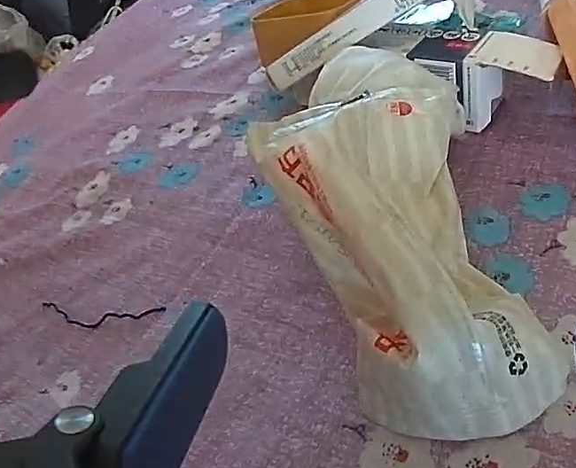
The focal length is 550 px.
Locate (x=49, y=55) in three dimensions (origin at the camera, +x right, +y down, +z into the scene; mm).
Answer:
(-582, -393, 1155)

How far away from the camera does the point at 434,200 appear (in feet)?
0.540

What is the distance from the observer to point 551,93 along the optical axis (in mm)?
238

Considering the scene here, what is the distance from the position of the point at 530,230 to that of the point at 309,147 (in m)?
0.091

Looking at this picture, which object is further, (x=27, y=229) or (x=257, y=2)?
(x=257, y=2)

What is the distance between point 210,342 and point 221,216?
15.2 centimetres

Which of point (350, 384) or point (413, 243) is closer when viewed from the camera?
point (413, 243)

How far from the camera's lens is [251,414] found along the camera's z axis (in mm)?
180

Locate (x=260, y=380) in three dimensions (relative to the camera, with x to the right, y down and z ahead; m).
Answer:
(-0.011, 0.052, 0.188)

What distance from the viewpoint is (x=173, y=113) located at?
1.131 feet

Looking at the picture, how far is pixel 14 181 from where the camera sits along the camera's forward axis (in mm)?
356

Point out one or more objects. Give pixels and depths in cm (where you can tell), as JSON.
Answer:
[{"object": "dark thread", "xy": [105, 317]}, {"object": "small black-and-white box", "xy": [472, 76], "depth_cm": 22.2}, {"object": "crumpled white plastic bag", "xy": [415, 236], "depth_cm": 15.1}]

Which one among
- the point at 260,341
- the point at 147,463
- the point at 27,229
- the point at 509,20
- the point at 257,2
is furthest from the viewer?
the point at 257,2

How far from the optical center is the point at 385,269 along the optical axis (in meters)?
0.146

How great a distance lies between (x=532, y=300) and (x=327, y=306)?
74 millimetres

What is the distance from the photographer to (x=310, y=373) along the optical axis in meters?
0.184

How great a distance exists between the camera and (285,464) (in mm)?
162

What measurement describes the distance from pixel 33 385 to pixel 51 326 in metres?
0.033
